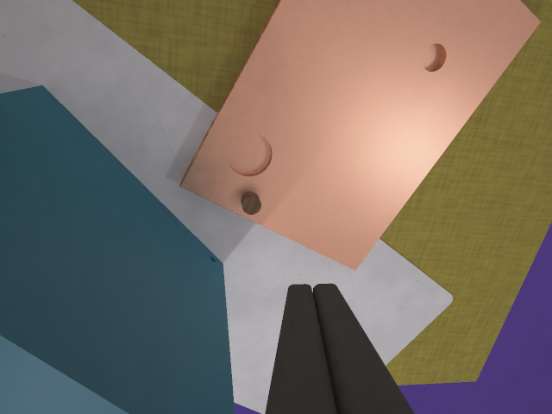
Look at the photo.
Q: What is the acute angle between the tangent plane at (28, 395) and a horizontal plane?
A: About 0°.
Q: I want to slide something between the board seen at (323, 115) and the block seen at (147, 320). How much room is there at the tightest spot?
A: About 2.1 cm.
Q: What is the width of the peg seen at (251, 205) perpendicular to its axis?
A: About 1.3 cm.
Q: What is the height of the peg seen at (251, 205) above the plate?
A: About 1.0 cm.
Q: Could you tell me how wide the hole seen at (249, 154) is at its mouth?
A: About 3.0 cm.
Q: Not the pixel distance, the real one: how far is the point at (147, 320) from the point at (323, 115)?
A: About 16.3 cm.
